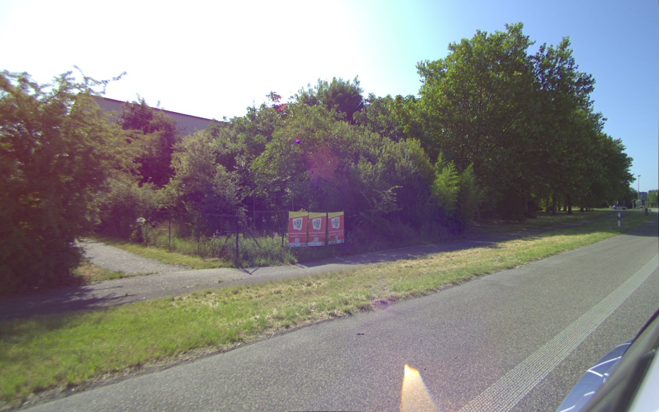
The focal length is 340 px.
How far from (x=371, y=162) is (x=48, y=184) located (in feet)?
46.5

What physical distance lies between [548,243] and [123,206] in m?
20.0

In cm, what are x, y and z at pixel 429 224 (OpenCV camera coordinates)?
(553, 112, 1804)

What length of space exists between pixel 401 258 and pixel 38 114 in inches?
412

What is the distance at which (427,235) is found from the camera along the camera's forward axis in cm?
1733

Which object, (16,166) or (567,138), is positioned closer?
(16,166)

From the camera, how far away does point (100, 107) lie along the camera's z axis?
9.02m

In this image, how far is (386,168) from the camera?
17194 mm

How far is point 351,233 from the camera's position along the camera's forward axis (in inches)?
557

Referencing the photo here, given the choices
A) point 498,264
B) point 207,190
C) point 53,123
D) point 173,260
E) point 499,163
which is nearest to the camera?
point 53,123

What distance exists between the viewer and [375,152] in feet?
62.1

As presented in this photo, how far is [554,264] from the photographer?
861 centimetres

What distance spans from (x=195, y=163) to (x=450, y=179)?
15.1 m

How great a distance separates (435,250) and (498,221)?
2332 cm

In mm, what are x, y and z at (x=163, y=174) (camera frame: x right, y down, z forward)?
(-12726, -2078, 26911)

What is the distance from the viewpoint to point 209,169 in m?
19.5

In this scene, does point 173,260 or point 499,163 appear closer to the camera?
point 173,260

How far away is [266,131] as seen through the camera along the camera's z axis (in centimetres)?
2339

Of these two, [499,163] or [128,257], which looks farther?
[499,163]

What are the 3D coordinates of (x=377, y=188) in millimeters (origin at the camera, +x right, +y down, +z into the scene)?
(2527, -639, 16484)

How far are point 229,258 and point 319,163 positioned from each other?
7.86 m

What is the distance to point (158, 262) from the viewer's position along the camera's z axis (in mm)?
11027

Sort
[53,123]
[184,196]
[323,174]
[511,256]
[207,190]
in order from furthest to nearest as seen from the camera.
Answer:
[184,196], [207,190], [323,174], [511,256], [53,123]
